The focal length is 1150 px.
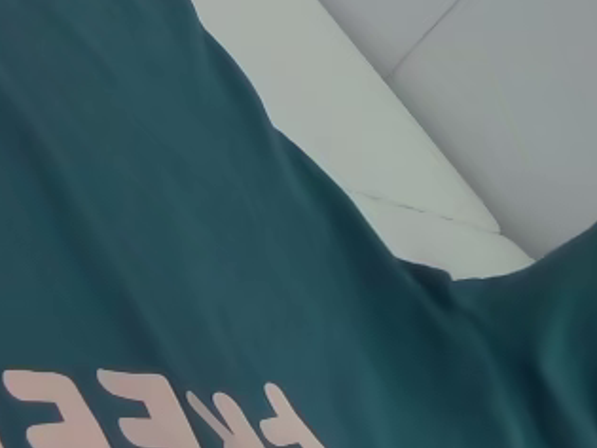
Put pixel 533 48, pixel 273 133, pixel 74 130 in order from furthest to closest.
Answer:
1. pixel 533 48
2. pixel 273 133
3. pixel 74 130

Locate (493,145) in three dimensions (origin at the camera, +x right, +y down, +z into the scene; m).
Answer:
(0.167, -0.067, 0.978)

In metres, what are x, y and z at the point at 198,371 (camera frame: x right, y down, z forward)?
(-0.038, 0.055, 0.444)

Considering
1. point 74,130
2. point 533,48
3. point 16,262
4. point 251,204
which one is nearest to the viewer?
point 16,262

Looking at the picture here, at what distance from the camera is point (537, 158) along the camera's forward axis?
0.954 meters

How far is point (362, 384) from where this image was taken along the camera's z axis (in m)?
0.533

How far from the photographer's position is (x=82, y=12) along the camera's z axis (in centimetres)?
62.7

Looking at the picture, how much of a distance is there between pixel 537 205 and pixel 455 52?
159mm

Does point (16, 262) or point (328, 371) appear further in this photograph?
point (328, 371)

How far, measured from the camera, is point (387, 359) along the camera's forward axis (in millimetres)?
570

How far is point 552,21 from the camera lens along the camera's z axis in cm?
95.7

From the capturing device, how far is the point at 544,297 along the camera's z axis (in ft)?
2.060

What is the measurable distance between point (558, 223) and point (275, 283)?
0.449 m

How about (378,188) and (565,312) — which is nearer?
(565,312)

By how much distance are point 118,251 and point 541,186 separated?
557 mm

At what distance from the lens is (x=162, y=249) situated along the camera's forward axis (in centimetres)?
49.2

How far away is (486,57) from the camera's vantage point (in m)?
0.989

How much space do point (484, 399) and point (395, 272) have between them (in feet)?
0.294

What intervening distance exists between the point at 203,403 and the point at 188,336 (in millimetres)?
35

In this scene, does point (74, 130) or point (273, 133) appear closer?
point (74, 130)

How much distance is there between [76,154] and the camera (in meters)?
0.500

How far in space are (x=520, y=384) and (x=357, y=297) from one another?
0.315ft

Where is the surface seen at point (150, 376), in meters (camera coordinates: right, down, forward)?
(-0.052, 0.054, 0.419)
